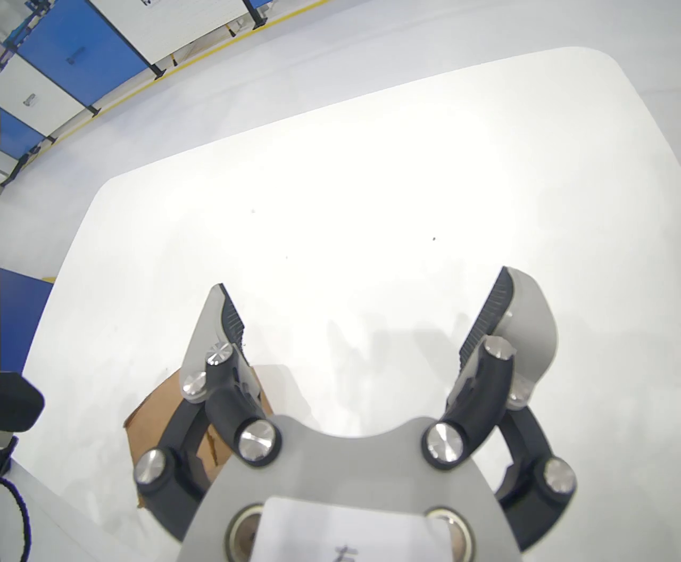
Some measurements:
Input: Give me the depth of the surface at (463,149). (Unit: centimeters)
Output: 28.6
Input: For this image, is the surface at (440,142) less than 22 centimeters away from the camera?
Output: no
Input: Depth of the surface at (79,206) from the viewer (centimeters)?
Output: 212.0
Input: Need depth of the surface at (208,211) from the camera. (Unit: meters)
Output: 0.397
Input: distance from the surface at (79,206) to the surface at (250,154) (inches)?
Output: 115.3
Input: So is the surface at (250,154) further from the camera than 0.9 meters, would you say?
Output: no
